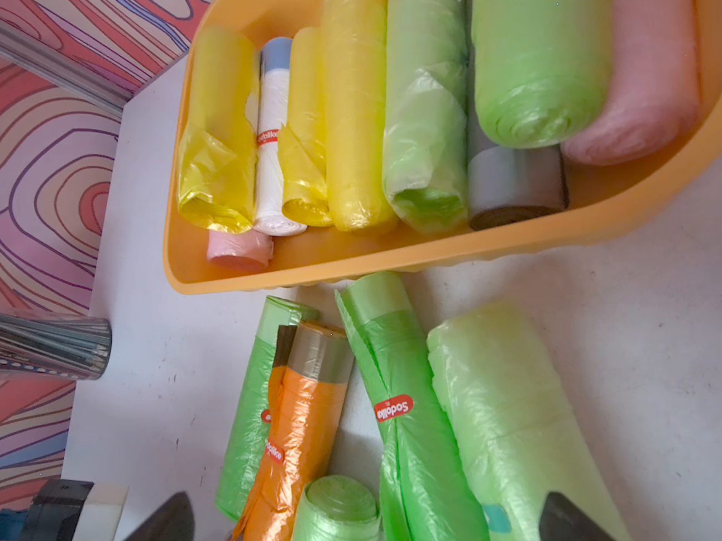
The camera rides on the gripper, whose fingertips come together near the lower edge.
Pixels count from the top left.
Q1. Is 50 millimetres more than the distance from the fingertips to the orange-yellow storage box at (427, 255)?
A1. No

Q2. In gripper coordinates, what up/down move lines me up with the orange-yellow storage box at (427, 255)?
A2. Up: 31 millimetres

